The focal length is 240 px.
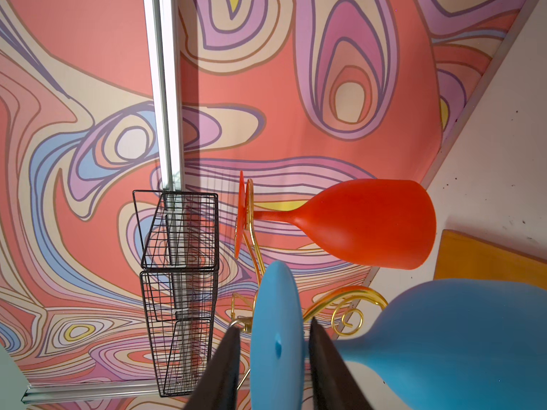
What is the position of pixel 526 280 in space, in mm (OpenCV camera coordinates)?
(282, 78, 276)

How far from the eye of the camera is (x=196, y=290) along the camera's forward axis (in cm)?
59.9

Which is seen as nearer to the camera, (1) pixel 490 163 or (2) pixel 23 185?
(1) pixel 490 163

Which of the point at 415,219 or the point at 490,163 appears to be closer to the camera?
the point at 415,219

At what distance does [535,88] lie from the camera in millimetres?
294

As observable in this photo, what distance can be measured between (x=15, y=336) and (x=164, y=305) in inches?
16.48

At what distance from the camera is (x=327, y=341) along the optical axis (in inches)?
3.23

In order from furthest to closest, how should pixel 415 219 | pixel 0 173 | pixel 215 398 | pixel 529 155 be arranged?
pixel 0 173 → pixel 529 155 → pixel 415 219 → pixel 215 398

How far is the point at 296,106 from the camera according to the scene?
14.86 inches

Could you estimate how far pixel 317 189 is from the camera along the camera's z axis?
47.5cm

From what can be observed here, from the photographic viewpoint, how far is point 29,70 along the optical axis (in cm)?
31.2

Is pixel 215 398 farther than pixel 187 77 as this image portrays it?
No

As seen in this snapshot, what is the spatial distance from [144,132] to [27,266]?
431 millimetres

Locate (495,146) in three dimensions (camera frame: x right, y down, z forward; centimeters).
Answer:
(30.2, -7.5, 33.3)

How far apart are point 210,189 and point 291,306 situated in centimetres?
38.2

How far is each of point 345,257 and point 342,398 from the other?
0.171m

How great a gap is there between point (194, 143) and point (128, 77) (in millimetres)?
119

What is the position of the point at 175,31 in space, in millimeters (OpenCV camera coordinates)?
(-114, -188, 274)

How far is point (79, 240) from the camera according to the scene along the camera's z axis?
0.490 metres

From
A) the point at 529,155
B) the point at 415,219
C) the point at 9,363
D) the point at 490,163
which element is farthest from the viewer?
the point at 9,363

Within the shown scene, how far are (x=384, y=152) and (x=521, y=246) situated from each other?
220 mm

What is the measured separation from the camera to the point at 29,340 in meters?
0.663

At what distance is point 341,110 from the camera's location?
388 mm
